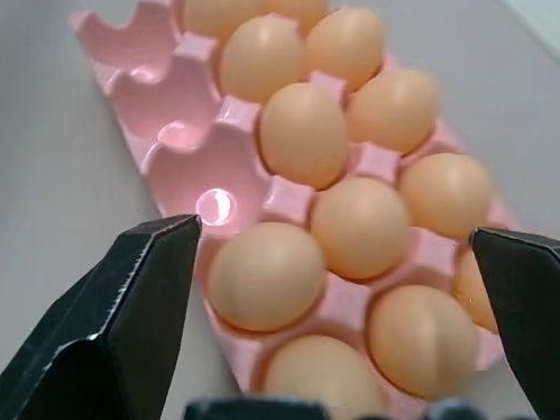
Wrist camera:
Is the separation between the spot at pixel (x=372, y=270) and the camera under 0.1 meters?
No
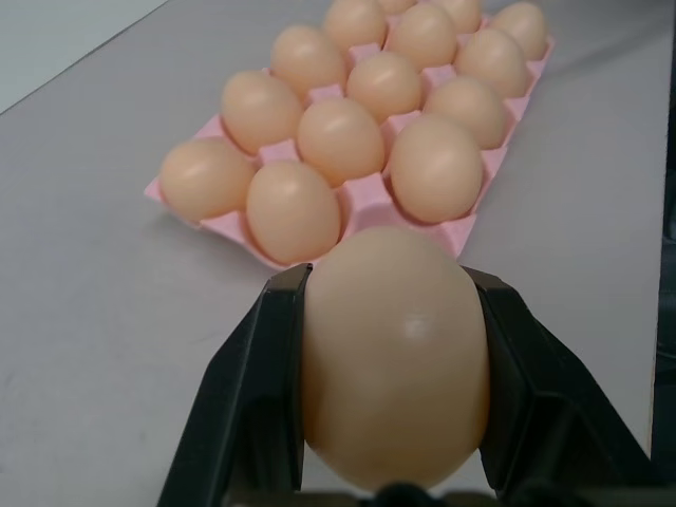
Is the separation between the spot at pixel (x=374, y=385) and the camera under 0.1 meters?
Yes
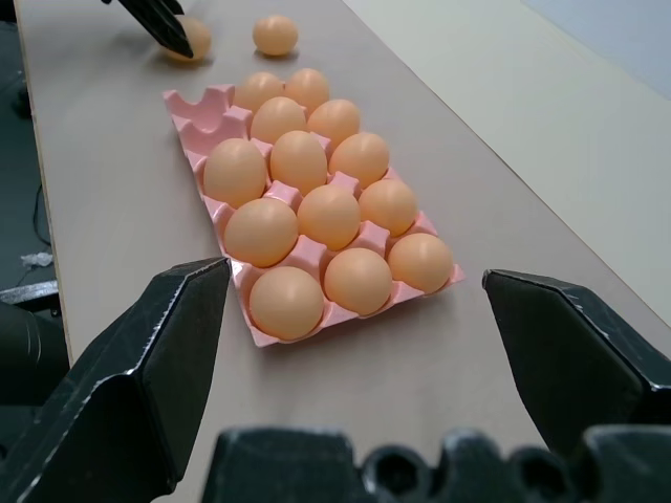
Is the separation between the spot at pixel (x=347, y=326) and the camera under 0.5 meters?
Yes
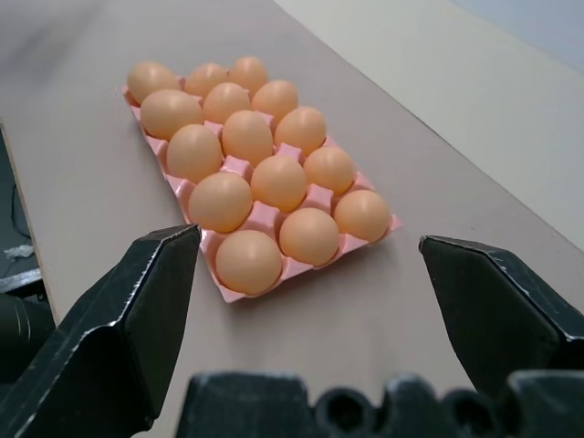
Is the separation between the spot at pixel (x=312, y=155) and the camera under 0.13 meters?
No
